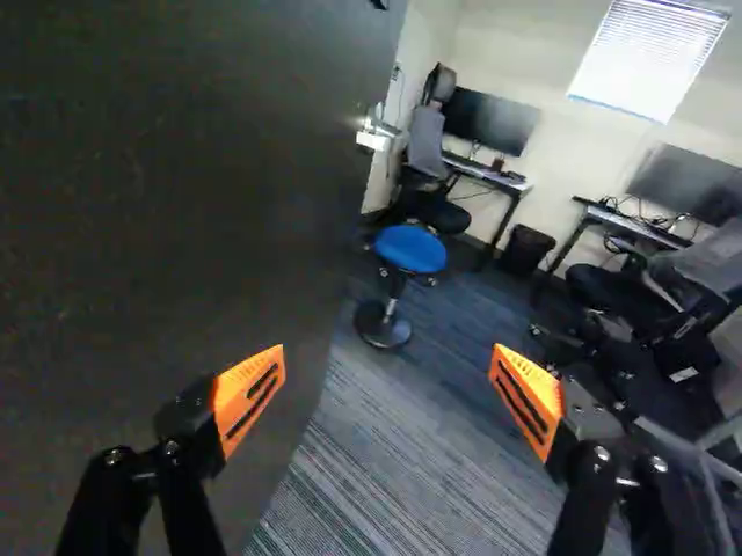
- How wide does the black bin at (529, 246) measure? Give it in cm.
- Approx. 30 centimeters.
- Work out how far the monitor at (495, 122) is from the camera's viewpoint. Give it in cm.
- Approx. 234 centimeters.
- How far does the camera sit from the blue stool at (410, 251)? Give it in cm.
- Approx. 117 centimeters.
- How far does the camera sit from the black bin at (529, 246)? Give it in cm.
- Approx. 240 centimeters.
